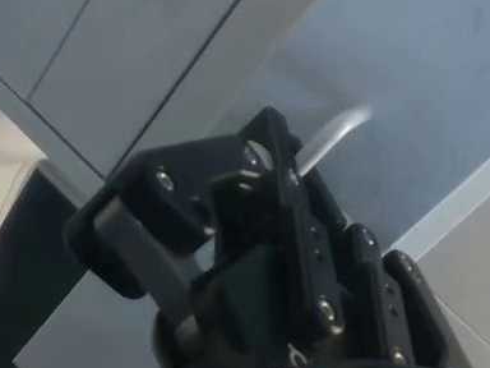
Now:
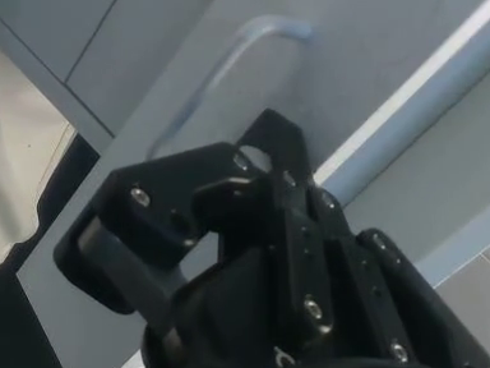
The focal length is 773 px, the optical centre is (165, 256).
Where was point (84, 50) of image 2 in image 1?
[42, 74]
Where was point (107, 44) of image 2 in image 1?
[65, 67]
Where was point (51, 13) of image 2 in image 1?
[8, 39]
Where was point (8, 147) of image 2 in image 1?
out of view
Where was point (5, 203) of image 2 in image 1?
out of view
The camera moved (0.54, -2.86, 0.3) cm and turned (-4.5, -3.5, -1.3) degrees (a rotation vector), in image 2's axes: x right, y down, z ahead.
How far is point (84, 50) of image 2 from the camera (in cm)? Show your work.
Match in image 1: (42, 74)
Lens distortion: small
With the camera's turn undone = (42, 74) rotated by (4.5, 3.5, 1.3) degrees = (93, 8)
Disparity in y = 8 - 50 = -42 px
Pixels from centre = 8 - 256 = -248 px
Depth = (focal length · move down - pixels from centre · move ahead) / disparity = (773 · (-2.86) - (-248) · 0.3) / (-42) = (-2210.78 - (-74.4)) / (-42) = -2136.38 / (-42) = 50.9 cm
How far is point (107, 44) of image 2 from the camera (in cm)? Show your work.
Match in image 1: (65, 67)
Lens distortion: small
With the camera's turn undone = (65, 67) rotated by (4.5, 3.5, 1.3) degrees = (116, 1)
Disparity in y = 1 - 44 = -43 px
Pixels from centre = 1 - 256 = -255 px
Depth = (focal length · move down - pixels from centre · move ahead) / disparity = (773 · (-2.86) - (-255) · 0.3) / (-43) = (-2210.78 - (-76.5)) / (-43) = -2134.28 / (-43) = 49.6 cm
